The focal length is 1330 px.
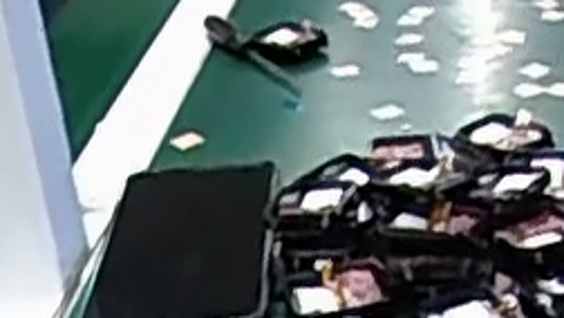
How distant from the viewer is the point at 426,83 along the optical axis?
2.595 feet

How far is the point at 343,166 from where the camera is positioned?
658 mm

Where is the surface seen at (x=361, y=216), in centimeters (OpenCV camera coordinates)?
(3.6, 2.6, 59.5)

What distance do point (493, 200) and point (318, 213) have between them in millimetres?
78

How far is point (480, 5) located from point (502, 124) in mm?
256

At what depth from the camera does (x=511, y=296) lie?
21.17 inches

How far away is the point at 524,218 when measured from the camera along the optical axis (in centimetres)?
57.4

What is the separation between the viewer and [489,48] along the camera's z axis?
0.84 m

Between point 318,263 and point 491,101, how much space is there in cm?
20.6

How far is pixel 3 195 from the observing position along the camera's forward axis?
57.6 centimetres

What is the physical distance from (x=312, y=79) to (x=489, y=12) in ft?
0.58

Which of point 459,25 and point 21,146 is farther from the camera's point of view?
point 459,25

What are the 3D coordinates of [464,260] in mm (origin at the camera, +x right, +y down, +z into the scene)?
(75, 42, 544)

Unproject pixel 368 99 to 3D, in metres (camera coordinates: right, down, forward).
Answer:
(0.050, -0.034, 0.768)

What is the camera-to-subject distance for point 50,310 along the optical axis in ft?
1.97

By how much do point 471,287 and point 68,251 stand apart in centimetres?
18.3

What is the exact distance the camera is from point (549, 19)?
887 millimetres

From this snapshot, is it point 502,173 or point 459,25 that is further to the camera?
point 459,25

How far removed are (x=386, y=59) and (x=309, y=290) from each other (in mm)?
295

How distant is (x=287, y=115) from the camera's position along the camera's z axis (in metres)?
0.77
